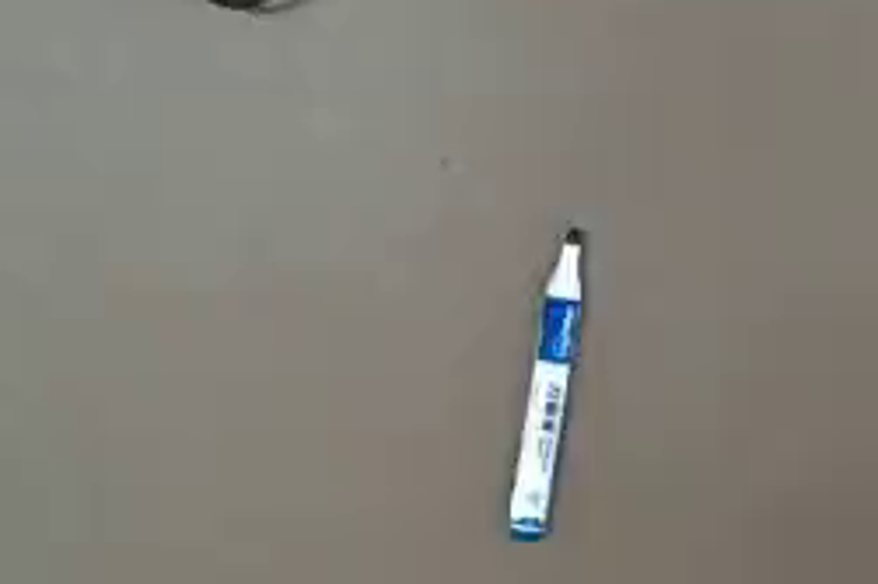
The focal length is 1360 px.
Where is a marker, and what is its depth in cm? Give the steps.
Position in the image: (564, 292)
Opposite edges: (525, 540), (574, 229)
Apparent size = sqrt((574 - 525)^2 + (540 - 229)^2) = 315 px
Real size: about 13.6 cm
Depth = focal length * real size / apparent size = 1360 * 13.6 / 315 = 58.7 cm
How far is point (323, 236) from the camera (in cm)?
59.3
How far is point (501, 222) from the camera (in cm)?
59.0
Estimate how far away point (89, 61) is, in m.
0.59
